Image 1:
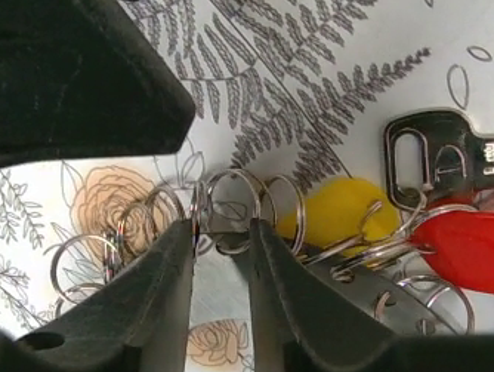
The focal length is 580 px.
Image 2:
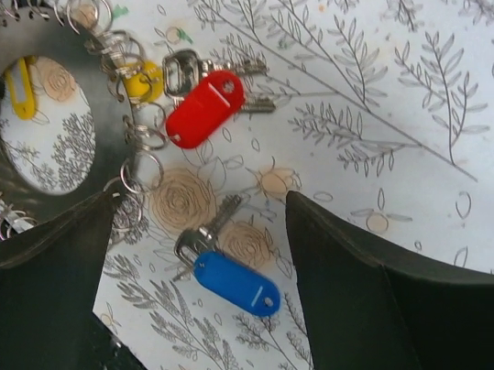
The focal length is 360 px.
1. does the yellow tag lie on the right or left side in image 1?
Right
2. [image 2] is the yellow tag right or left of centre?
Left
